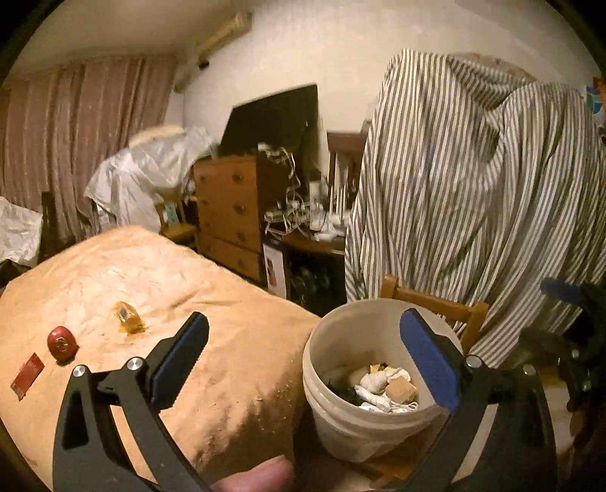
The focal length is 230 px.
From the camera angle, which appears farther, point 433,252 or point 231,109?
point 231,109

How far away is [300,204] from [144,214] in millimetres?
1425

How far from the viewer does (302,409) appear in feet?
1.050

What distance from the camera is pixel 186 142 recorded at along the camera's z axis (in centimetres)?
192.5

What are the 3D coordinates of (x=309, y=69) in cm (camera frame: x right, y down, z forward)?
(1.7, -130.5, 130.3)

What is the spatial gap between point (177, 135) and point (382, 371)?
2636 millimetres

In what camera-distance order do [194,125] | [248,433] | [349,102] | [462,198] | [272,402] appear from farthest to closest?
[194,125], [349,102], [462,198], [272,402], [248,433]

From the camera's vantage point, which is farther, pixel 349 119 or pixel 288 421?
pixel 349 119

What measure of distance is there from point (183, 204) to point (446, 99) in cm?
218.7

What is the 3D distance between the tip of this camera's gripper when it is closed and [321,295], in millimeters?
990

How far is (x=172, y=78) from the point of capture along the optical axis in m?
2.028

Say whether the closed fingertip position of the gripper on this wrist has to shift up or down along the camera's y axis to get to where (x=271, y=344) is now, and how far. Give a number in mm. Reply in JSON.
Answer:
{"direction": "down", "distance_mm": 127}

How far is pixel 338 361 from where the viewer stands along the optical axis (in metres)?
0.433

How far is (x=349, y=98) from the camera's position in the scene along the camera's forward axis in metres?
1.236

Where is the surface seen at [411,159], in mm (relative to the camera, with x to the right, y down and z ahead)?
(386, -333, 742)

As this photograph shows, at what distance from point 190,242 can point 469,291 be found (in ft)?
7.019

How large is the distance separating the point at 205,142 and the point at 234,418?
2.354 metres

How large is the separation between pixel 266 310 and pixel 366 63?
1.524 m

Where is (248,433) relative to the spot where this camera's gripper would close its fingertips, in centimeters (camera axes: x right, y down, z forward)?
(-8.0, 21.6, 10.3)

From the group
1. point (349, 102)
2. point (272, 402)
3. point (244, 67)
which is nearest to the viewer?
point (272, 402)

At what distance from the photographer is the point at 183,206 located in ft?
6.483

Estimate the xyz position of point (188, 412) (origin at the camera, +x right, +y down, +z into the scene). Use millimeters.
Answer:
(-159, 219, 223)

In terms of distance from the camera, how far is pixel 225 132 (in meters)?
1.815

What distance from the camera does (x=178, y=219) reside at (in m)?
1.956

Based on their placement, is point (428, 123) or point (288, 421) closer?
point (288, 421)

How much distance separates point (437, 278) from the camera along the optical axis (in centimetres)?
74.3

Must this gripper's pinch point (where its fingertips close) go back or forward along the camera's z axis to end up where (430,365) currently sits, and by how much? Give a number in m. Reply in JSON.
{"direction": "back", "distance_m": 0.050}
